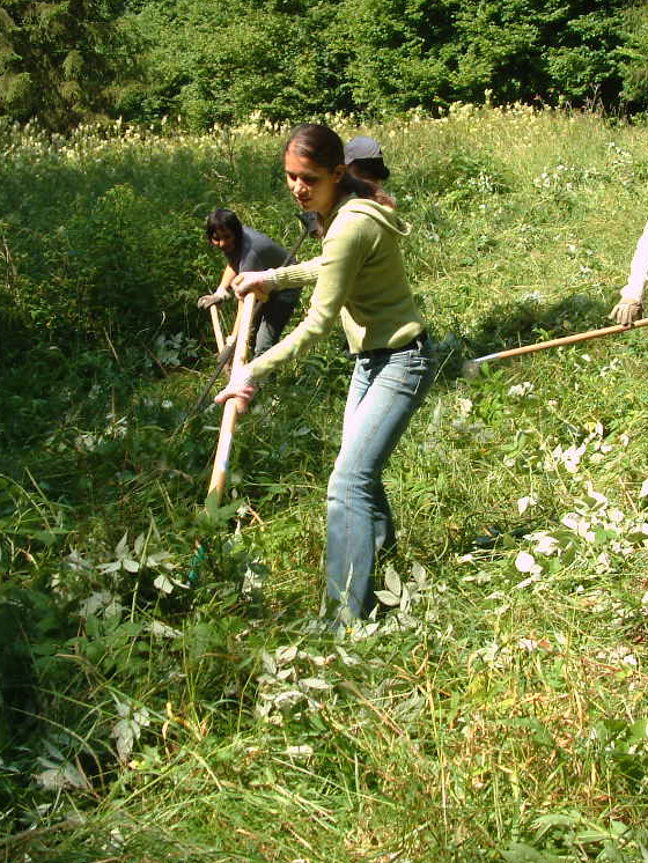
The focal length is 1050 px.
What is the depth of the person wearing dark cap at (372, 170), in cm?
504.7
